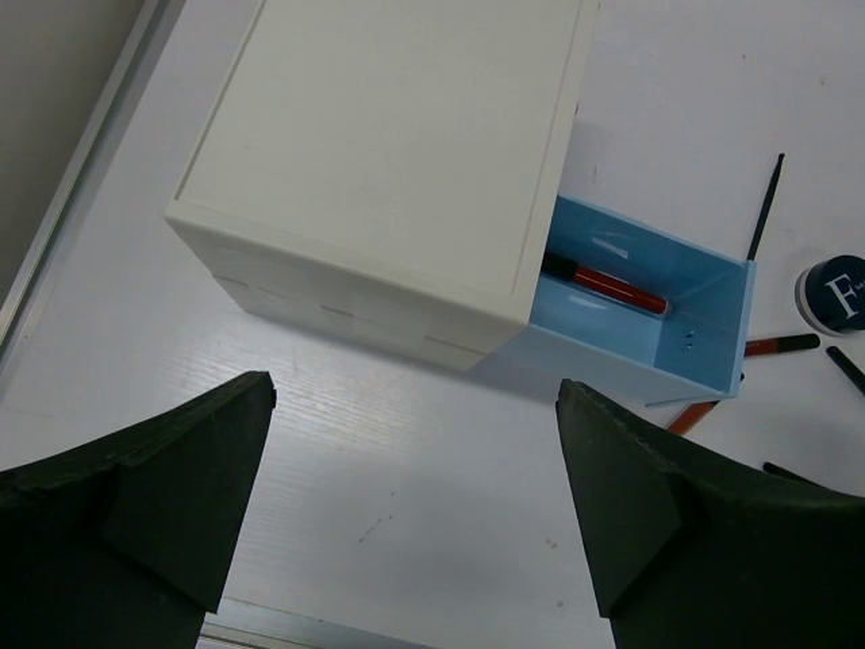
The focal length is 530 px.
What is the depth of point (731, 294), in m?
0.276
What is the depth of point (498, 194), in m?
0.251
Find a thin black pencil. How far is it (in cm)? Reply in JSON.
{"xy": [776, 175], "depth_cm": 46.9}
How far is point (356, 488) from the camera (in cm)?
36.7
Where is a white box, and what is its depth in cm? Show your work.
Position in the image: (365, 196)
Opposite edges: (213, 113), (555, 191)
Size in the image = √((555 − 213)² + (191 − 113)²) = 351 px
Real size ≈ 16.4 cm
Depth = focal length × real size ÷ size in the image = 530 × 16.4 ÷ 351 = 24.8 cm
